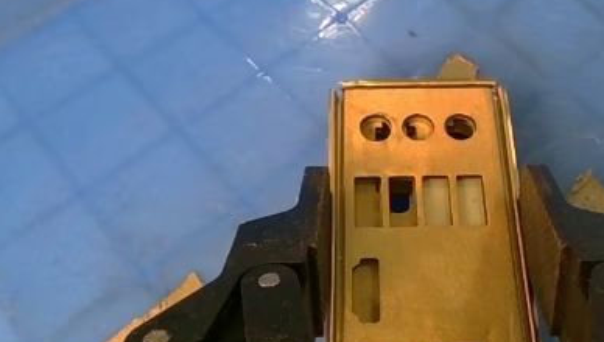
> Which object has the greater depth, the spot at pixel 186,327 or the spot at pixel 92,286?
The spot at pixel 92,286
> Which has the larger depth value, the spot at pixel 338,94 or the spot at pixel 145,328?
The spot at pixel 338,94
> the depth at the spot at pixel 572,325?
Approx. 12.1 centimeters
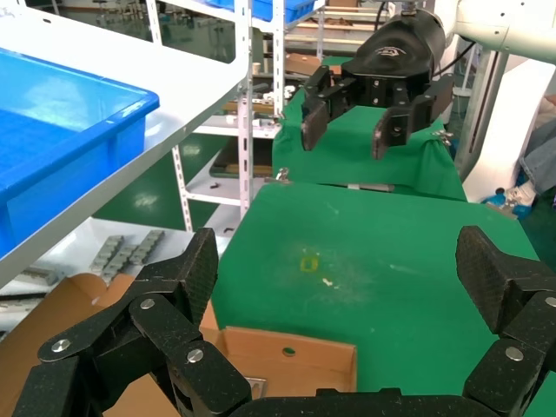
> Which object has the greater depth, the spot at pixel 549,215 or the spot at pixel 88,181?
The spot at pixel 549,215
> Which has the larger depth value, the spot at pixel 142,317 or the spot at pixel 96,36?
The spot at pixel 96,36
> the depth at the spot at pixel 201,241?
Approx. 14.3 centimeters
